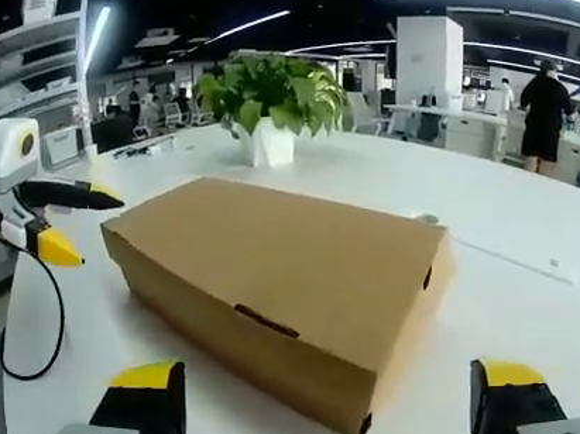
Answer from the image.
<question>How far does the camera sit from the box at (281, 275)?
A. 8.5 centimetres B. 2.0 centimetres C. 17.6 centimetres D. 4.1 centimetres</question>
<answer>C</answer>
<question>Which is closer to the camera if you compare point (357, 255) and point (194, 120)?
A. point (357, 255) B. point (194, 120)</question>
<answer>A</answer>
<question>What's the z-distance of point (426, 81) from the camera?
A. 459.7 centimetres B. 308.5 centimetres</question>
<answer>A</answer>
